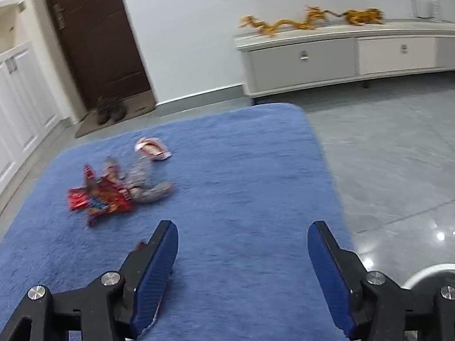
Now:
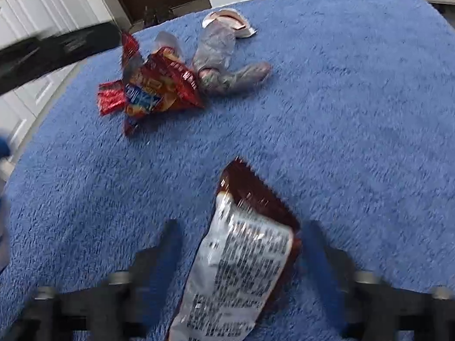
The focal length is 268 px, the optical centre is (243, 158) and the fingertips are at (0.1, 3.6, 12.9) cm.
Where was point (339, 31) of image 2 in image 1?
[223, 151]
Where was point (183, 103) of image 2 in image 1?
[121, 208]
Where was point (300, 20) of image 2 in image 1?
[201, 143]
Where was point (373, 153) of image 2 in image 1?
[221, 235]
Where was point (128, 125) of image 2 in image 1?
[90, 220]
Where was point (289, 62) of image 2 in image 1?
[186, 178]
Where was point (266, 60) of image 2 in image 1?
[172, 178]
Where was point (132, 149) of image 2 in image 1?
[92, 234]
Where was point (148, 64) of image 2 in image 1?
[100, 183]
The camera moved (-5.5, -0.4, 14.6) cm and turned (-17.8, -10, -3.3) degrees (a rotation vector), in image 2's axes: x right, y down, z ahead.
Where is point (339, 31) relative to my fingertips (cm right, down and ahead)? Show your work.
Match in image 1: (223, 151)
Lens distortion: too large to triangulate
Depth by eye ≈ 23.8 cm
Right of the camera ≈ 9.8 cm
Down from the camera ≈ -12.9 cm
Offset = (right, down, depth) - fingertips = (9.8, -12.9, 23.8) - (0.1, 3.6, 12.9) = (9.7, -16.5, 10.9) cm
Between the fingers? no
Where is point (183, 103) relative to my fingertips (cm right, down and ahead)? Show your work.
Match in image 1: (121, 208)
Lens distortion: too large to triangulate
Depth by eye ≈ 21.6 cm
Right of the camera ≈ -4.9 cm
Down from the camera ≈ -4.6 cm
Offset = (right, down, depth) - fingertips = (-4.9, -4.6, 21.6) - (0.1, 3.6, 12.9) = (-5.0, -8.2, 8.7) cm
Between the fingers? no
